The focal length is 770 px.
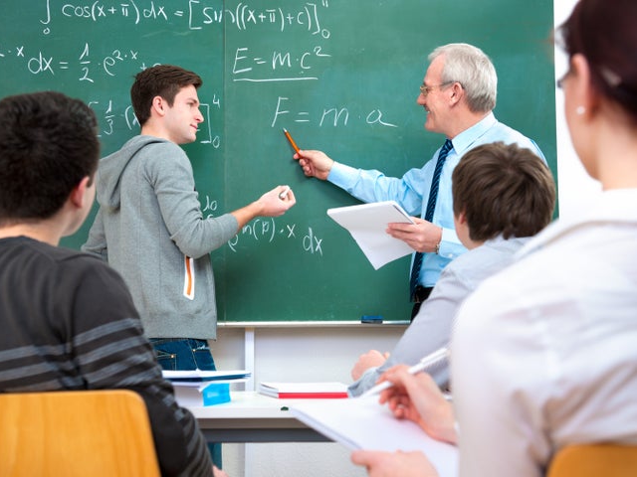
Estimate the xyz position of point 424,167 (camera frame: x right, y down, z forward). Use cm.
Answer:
(47, -31, 338)

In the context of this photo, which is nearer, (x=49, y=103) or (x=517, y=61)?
(x=49, y=103)

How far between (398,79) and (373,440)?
2.50 m

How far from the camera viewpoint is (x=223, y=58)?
3.45 m

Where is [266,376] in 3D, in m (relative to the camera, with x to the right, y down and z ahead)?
(-0.24, 0.63, 3.50)

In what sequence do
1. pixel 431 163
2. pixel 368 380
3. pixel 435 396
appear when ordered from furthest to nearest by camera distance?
pixel 431 163 > pixel 368 380 > pixel 435 396

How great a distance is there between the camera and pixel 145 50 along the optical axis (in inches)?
137

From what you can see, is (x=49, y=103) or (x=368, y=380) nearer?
(x=49, y=103)

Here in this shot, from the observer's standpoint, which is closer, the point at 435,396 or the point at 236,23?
the point at 435,396

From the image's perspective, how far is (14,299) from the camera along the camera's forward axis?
1341mm

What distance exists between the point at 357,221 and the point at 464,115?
31.3 inches

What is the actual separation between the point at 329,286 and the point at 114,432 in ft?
7.31

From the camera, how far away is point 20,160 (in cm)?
144

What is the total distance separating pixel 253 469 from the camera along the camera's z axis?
12.2ft

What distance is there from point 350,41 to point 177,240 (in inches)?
48.5

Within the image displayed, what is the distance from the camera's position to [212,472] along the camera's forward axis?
1.53 metres

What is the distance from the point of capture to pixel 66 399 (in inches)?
45.9

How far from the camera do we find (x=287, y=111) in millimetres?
3437

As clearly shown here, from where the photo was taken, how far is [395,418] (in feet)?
4.34

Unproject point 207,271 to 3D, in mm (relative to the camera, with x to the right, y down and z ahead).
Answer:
(-455, 137, 3143)

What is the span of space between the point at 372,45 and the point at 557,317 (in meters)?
2.87

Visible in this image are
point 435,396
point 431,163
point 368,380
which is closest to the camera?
point 435,396

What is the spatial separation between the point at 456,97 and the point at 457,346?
256cm
